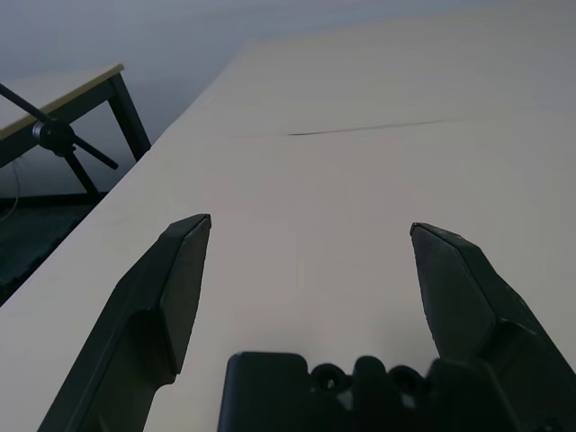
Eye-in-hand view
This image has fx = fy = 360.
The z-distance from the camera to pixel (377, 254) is 22.7 cm.
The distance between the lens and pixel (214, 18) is 120.3 cm.
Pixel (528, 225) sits 21.9 cm from the camera.
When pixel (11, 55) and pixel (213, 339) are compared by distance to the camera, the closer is pixel (213, 339).
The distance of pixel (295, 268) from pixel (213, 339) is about 6.7 cm.
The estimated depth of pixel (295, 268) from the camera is 23.2 cm.
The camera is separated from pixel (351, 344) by 18.1 cm.
